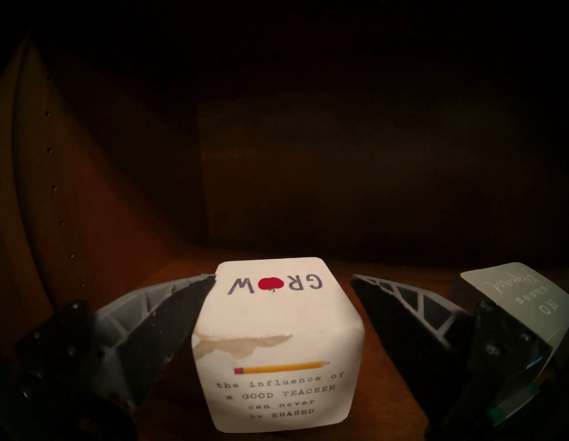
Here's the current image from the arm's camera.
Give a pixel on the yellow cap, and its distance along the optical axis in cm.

I can't spot any yellow cap.

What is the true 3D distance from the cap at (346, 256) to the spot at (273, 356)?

I'd need a view that shows the cap, and this one doesn't.

